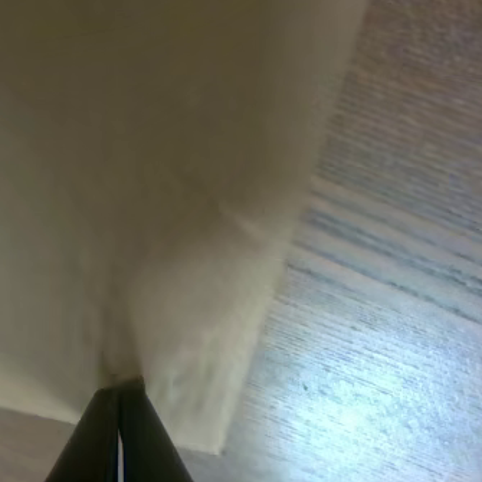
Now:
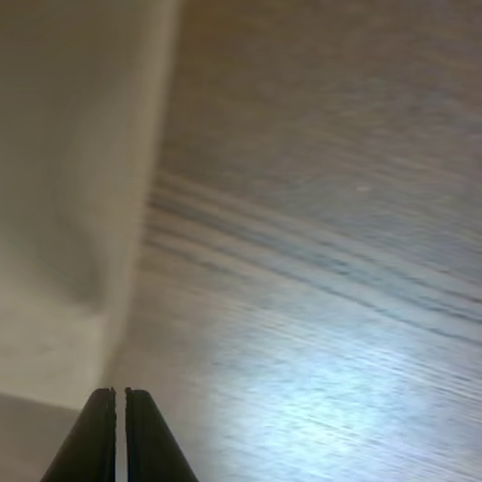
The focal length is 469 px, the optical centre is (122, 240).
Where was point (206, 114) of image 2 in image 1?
[329, 84]
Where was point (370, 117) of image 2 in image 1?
out of view
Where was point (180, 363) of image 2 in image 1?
[259, 383]
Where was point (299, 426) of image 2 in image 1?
[396, 466]
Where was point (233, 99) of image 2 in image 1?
[368, 67]
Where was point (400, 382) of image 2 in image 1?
out of view
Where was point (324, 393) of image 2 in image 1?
[433, 432]
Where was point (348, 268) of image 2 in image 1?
out of view
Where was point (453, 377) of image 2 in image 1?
out of view
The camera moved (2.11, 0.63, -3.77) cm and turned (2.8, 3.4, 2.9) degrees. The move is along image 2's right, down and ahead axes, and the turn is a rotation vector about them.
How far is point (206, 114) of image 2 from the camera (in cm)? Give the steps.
Match in image 1: (329, 84)
Lens distortion: small
With the camera's turn undone = (329, 84) rotated by (-2.8, -3.4, -2.9) degrees = (287, 103)
Disparity in x = 287 − 206 = 81 px
Pixels from centre = 287 − 122 = 165 px
Depth = (focal length × move right − pixels from centre × move ahead) ÷ disparity = (469 × 2.11 − 165 × (-3.77)) ÷ 81 = (989.59 − (-622.05)) ÷ 81 = 1611.64 ÷ 81 = 19.9 cm
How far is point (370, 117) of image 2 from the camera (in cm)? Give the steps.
Match in image 1: out of view, so can't triangulate
Estimated depth ≈ 18.9 cm
